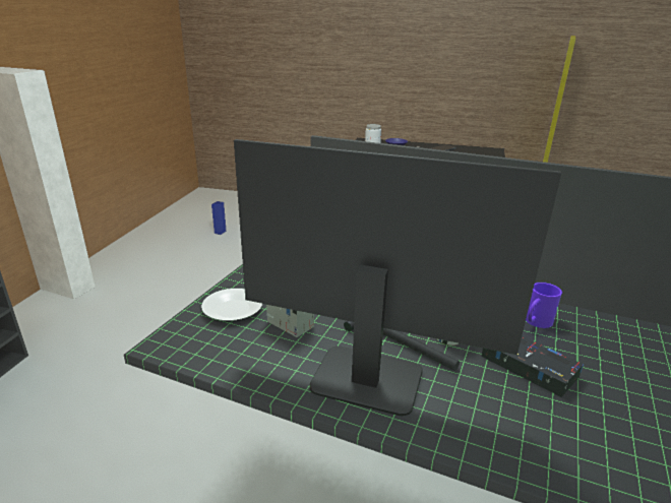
Report the depth value at the spot at (328, 310). I need it in m. 1.017
The spot at (383, 287) is it farther from camera than the mug at (543, 305)? (Y/N) N
Is it the case that the monitor at (390, 253) is closer to the camera than the box at (539, 366)? (Y/N) Y
Tell me which of the plate at (229, 305) and the spot at (60, 367) is more distant from the lens. spot at (60, 367)
What's the camera's distance to the spot at (371, 370) (m)? 1.013
Compared with the spot at (253, 306), is the spot at (248, 150) farther from the camera? (Y/N) N
